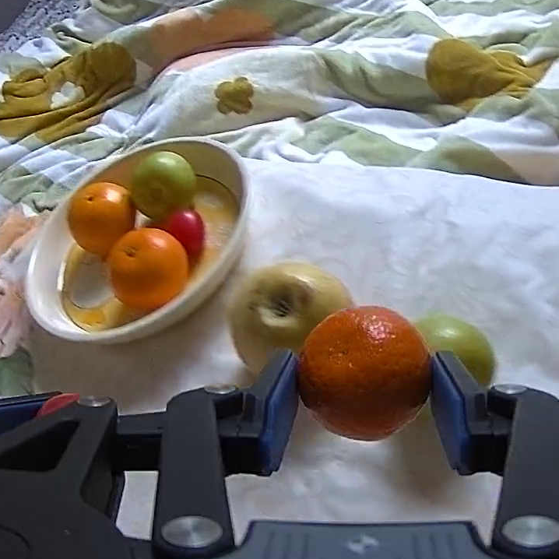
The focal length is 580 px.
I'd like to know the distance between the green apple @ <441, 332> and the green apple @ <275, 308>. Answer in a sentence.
My estimate is 8.7 cm.
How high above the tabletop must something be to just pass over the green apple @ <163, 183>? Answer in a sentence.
Its top is 5.5 cm up.
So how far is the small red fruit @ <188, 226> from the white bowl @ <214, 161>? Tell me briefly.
Just about 7.2 cm.
